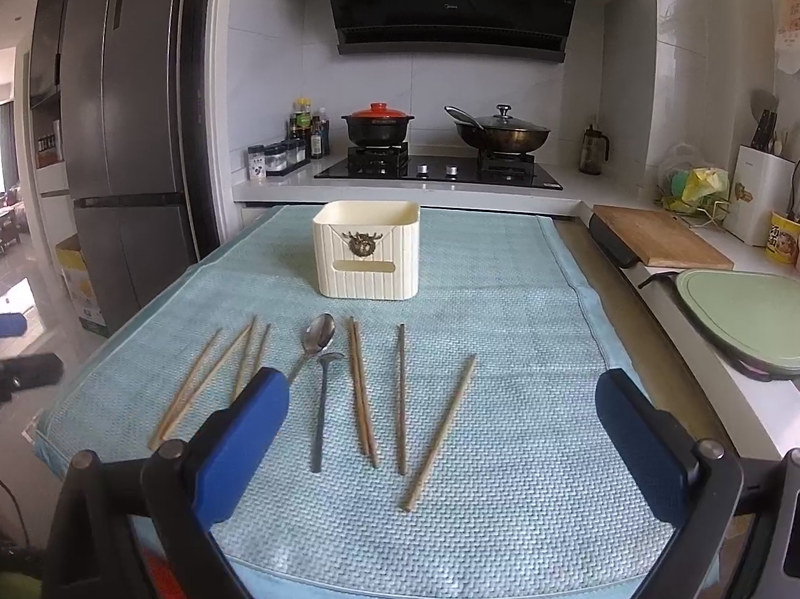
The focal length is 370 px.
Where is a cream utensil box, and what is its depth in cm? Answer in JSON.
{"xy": [367, 243], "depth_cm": 53.4}
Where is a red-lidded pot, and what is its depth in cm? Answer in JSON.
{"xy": [377, 126], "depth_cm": 114.4}
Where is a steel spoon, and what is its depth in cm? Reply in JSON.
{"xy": [327, 358], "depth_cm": 41.6}
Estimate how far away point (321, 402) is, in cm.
35.7
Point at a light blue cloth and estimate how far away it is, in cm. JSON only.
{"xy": [532, 524], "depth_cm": 24.8}
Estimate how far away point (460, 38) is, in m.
1.214
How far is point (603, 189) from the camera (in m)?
1.086
